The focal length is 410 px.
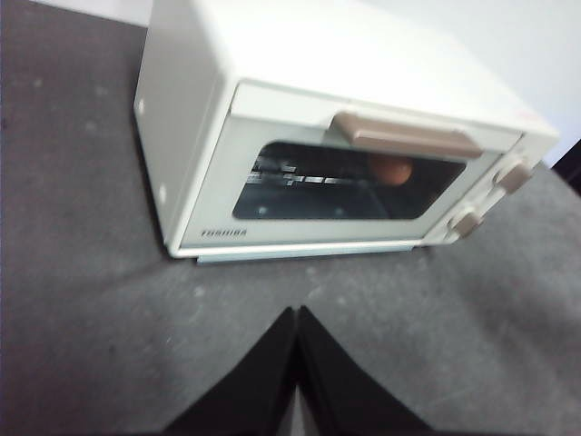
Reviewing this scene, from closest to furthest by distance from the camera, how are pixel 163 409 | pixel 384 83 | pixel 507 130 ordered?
pixel 163 409 < pixel 384 83 < pixel 507 130

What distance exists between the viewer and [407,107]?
302 millimetres

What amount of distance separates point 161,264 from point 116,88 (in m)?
0.270

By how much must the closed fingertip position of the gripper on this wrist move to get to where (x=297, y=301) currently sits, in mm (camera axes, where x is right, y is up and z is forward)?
(-1, -51, 279)

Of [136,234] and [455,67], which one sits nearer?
[136,234]

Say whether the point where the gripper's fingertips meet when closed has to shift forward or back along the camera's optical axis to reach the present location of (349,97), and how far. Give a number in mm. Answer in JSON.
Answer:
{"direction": "forward", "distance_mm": 152}

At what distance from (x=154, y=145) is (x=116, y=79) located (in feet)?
0.701

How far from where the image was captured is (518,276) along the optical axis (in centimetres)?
60.2

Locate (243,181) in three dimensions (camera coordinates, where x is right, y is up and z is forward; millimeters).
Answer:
(-40, 28, 305)

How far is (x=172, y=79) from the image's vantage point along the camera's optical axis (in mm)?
324

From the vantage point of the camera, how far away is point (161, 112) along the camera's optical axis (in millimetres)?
356

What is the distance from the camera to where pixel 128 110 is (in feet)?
1.626

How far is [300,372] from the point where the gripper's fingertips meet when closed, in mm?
17

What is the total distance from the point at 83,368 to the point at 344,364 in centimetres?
26.6

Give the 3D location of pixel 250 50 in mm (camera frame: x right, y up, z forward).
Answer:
(-29, 103, 253)

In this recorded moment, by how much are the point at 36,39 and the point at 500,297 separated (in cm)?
67.9

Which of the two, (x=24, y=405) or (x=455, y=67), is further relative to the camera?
(x=455, y=67)

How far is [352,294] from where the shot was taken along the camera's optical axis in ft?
1.438

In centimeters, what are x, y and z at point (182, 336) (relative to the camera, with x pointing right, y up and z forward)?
(-9.2, -9.4, 33.1)

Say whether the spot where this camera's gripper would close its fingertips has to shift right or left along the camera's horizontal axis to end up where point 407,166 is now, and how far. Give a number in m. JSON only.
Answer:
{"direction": "right", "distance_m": 0.100}

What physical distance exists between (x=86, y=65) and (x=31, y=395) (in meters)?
0.409

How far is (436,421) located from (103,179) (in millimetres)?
388

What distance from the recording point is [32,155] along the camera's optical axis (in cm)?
39.2

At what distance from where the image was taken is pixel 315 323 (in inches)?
4.15

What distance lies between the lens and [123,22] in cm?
63.1

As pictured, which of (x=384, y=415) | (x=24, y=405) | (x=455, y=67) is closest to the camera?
(x=384, y=415)

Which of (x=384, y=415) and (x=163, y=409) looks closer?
(x=384, y=415)
